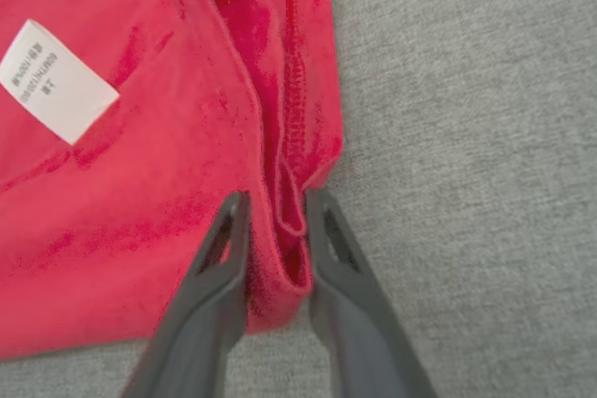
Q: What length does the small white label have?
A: Approx. 3.3 centimetres.
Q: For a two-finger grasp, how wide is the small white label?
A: Approx. 2.3 centimetres.
